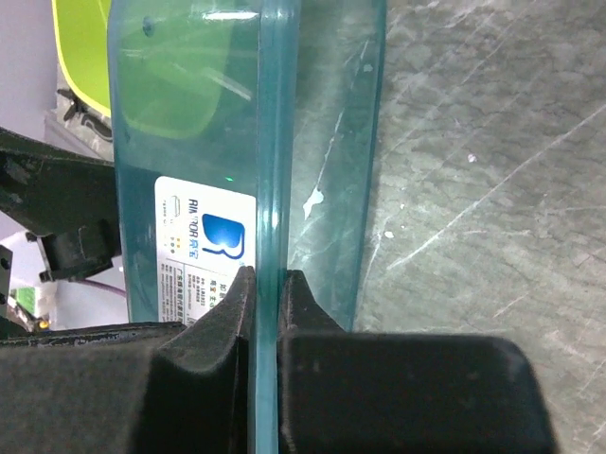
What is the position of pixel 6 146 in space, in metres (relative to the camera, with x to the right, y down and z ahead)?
(-0.130, -0.035, 0.175)

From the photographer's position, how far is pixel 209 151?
0.499ft

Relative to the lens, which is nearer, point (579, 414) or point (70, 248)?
point (70, 248)

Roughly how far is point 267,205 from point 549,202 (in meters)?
0.236

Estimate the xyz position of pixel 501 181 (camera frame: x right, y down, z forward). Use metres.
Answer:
(0.145, -0.034, 0.302)

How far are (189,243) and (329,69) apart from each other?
0.839ft

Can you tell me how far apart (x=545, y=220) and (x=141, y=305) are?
0.886ft

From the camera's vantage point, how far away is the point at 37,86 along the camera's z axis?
2.106 ft

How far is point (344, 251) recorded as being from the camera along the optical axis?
1.304 ft

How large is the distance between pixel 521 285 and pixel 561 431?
0.121m

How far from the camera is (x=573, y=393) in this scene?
1.012ft

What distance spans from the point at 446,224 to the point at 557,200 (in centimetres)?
7.8

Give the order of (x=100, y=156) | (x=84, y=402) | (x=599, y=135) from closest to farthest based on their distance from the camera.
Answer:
(x=84, y=402) < (x=599, y=135) < (x=100, y=156)

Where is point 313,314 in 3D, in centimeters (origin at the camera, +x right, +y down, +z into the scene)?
(0.3, 2.1, 9.7)

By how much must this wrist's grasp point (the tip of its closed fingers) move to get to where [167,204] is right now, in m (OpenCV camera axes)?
(-0.045, -0.027, 0.013)

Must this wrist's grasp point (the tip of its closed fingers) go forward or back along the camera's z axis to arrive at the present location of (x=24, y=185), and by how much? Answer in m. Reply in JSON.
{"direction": "forward", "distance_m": 0.039}

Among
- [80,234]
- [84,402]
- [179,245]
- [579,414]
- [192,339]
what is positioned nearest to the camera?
[84,402]

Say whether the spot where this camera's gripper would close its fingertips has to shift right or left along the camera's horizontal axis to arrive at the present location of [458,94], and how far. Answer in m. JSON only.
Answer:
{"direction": "right", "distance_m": 0.124}

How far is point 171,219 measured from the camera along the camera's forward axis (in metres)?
0.162

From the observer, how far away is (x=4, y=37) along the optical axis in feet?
1.876

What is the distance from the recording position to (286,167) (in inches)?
5.45

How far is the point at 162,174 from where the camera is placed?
16.3 cm

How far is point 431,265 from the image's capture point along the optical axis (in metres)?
0.350

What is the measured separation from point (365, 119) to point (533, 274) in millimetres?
179

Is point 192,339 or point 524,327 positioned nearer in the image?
point 192,339

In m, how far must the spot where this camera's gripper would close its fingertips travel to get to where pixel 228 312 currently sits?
0.052

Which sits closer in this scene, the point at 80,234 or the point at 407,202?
the point at 80,234
